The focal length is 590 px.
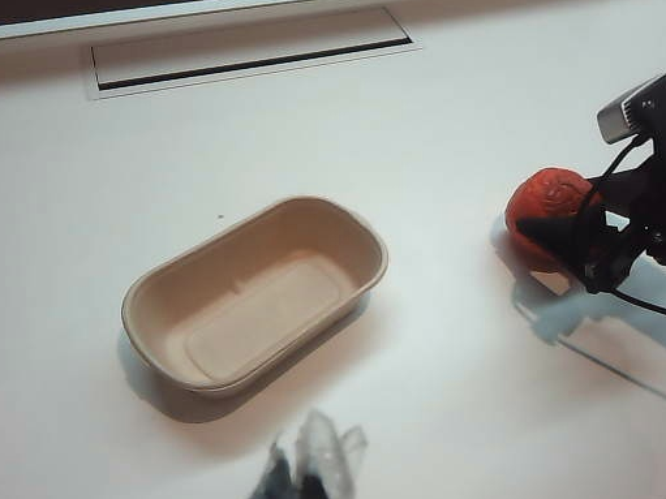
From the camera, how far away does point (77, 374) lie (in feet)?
1.388

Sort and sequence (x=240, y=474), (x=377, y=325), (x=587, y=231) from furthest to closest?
(x=377, y=325) > (x=587, y=231) > (x=240, y=474)

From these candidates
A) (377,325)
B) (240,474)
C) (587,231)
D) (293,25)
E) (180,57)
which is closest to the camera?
(240,474)

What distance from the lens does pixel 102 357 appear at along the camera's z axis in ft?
1.419

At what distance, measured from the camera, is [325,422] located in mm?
401

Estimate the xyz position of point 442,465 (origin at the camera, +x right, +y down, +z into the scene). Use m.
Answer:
(0.071, 0.140, 0.382)

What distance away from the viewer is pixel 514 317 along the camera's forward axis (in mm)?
461

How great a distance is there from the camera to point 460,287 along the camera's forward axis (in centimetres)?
48.0

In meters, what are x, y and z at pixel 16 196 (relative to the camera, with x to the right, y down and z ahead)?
(-0.284, -0.048, 0.543)

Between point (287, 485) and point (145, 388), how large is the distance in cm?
12.1

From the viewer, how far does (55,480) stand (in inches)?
14.73

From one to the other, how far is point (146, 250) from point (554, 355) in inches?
13.25

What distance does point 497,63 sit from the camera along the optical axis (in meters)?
0.713

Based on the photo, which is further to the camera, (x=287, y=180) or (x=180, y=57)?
(x=180, y=57)

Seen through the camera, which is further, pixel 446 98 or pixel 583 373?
pixel 446 98

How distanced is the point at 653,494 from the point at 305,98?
489 mm

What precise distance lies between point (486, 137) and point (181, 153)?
12.26 inches

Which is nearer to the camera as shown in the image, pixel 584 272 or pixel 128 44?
pixel 584 272

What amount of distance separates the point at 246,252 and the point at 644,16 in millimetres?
679

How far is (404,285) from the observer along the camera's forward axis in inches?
18.92

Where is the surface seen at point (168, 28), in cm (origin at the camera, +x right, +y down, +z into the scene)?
(-20.5, -27.8, 75.0)

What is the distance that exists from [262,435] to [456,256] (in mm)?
221

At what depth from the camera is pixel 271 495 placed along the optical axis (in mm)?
368
